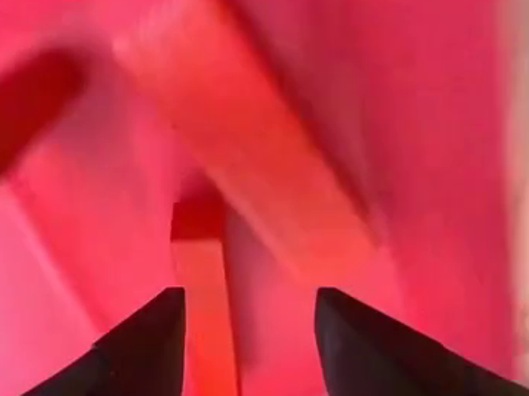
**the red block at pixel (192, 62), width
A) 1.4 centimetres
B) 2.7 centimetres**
B

